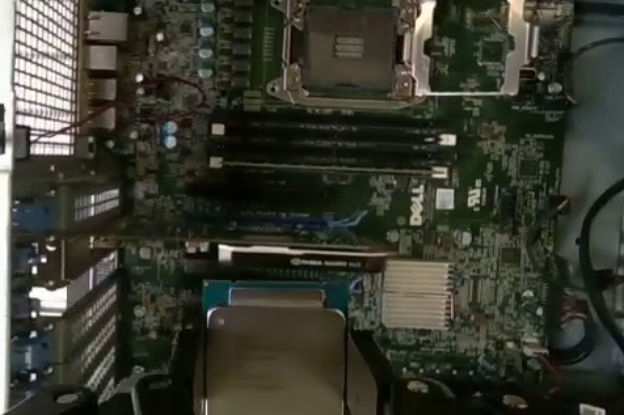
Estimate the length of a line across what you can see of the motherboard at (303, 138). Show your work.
True size ≈ 30.1 cm
Edge pixels: (95, 134), (562, 145)
Apparent size = √((562 − 95)² + (145 − 134)²) = 467 px
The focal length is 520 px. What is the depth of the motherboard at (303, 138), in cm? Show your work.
Distance = focal length × true size / apparent size = 520 × 30.1 / 467 = 33.5 cm
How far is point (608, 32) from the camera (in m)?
0.346
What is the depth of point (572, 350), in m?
0.346
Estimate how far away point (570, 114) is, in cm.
35.0
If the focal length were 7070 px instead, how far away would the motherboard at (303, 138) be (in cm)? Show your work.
Distance = focal length × true size / apparent size = 7070 × 30.1 / 467 = 455.7 cm
